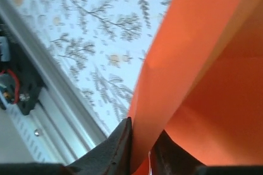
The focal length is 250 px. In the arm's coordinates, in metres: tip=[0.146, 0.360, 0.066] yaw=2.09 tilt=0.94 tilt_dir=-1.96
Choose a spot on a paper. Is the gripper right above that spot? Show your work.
Paper: pixel (243, 95)
Going straight down, the gripper lands at: (185, 109)
Gap right in the image ≈ 0.046 m
Gap up in the image ≈ 0.018 m
Image right, in the arm's axes = (cos(yaw), sin(yaw)) = (cos(2.09), sin(2.09)) = (-0.496, 0.868)
Image up, in the arm's axes = (-sin(yaw), cos(yaw)) = (-0.868, -0.496)
Move = gap right * image right + gap up * image up = 0.046 * (-0.496, 0.868) + 0.018 * (-0.868, -0.496) = (-0.038, 0.031) m
Target = tip + move = (0.146, 0.360) + (-0.038, 0.031) = (0.108, 0.391) m
Distance to move = sqrt((-0.038)^2 + 0.031^2) = 0.049 m
Lined up (within 0.02 m)? 0.049 >= 0.02, so no
